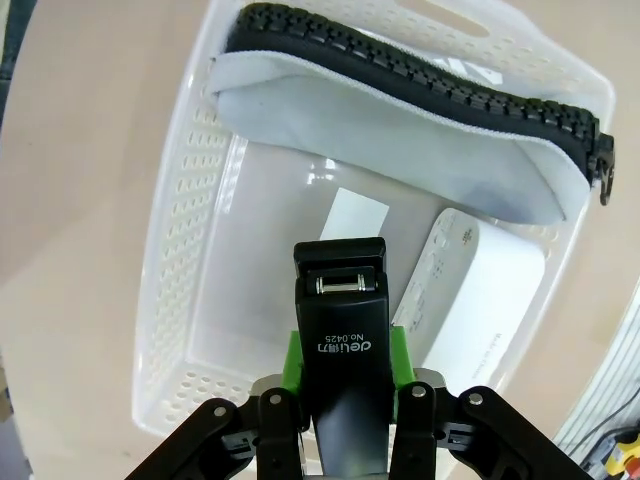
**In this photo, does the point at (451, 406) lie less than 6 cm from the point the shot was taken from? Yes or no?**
No.

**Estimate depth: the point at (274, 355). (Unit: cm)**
The point at (274, 355) sits about 26.0 cm away.

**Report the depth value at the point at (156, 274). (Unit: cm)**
17.5 cm or so.

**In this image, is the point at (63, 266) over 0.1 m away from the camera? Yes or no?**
Yes.

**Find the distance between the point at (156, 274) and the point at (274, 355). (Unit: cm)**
That's roughly 11.9 cm.

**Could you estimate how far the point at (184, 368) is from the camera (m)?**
0.249 m or so.

